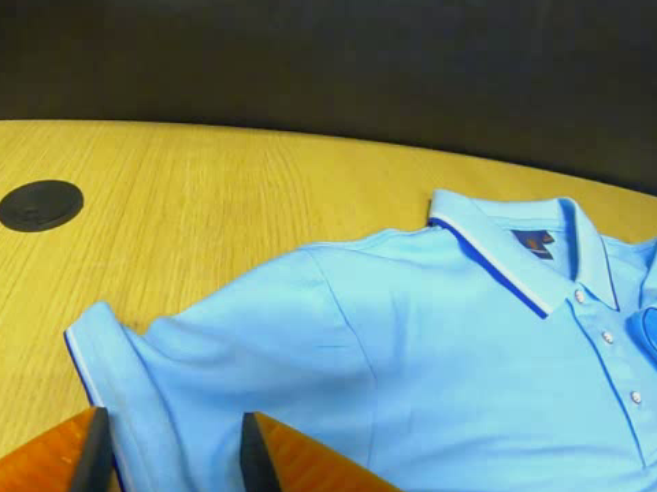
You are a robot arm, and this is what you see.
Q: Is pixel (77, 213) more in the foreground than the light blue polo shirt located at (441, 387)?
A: No
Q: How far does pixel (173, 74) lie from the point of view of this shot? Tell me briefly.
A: Pixel (173, 74) is at a depth of 28.4 centimetres.
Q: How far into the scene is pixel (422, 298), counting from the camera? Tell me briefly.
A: Pixel (422, 298) lies at roughly 22.0 centimetres from the camera.
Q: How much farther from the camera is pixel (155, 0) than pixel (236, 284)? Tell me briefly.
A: The extra depth of pixel (155, 0) over pixel (236, 284) is 3.6 centimetres.
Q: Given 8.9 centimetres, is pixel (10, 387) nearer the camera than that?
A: No
